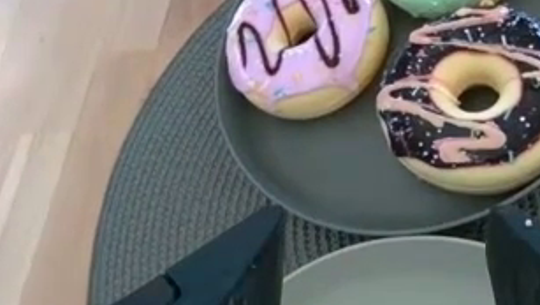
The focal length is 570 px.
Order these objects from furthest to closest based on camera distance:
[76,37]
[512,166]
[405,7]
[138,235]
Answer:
[76,37] → [138,235] → [405,7] → [512,166]

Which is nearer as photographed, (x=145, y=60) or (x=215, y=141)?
(x=215, y=141)

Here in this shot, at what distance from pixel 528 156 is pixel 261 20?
0.148m

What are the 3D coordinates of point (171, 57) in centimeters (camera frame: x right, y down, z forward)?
(-6.0, -5.9, 36.2)

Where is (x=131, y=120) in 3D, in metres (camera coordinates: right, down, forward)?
(-0.082, -0.019, 0.353)

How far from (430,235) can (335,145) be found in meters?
0.066

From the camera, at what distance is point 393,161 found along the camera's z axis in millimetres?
251

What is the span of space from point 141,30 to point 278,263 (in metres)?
0.328

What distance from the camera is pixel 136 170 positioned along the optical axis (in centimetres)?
33.0

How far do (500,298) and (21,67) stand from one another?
40.4 centimetres

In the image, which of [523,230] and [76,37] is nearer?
[523,230]

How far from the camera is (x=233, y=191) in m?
0.292

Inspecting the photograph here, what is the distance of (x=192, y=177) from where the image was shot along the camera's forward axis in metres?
0.309

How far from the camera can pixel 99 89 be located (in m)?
0.378

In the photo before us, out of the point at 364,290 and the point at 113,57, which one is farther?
the point at 113,57

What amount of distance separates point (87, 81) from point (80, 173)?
0.225 feet

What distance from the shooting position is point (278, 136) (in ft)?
0.933

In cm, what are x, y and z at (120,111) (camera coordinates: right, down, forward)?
(-9.0, -2.5, 36.0)

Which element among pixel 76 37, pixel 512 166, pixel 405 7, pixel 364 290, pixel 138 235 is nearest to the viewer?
pixel 512 166

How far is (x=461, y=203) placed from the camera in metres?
0.227

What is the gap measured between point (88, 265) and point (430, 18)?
218 millimetres

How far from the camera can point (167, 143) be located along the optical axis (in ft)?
1.074

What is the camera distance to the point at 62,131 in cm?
37.7
